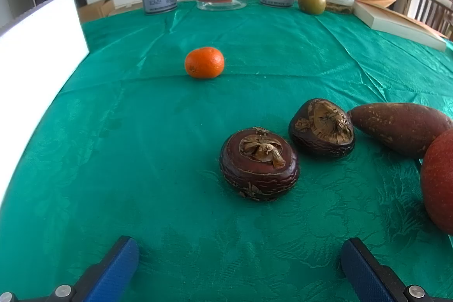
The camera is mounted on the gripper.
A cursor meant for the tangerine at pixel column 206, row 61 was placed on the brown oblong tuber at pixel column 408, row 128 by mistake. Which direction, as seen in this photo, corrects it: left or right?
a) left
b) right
a
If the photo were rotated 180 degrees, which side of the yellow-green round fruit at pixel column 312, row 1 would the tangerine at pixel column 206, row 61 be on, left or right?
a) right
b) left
a
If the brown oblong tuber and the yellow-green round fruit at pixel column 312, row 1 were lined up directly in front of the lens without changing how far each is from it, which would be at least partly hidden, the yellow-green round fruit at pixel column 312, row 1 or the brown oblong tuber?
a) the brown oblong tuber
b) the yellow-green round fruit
b
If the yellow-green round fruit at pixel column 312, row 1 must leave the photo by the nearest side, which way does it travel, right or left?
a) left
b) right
b
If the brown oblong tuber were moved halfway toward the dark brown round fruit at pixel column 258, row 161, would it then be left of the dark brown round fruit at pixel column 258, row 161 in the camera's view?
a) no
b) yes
a
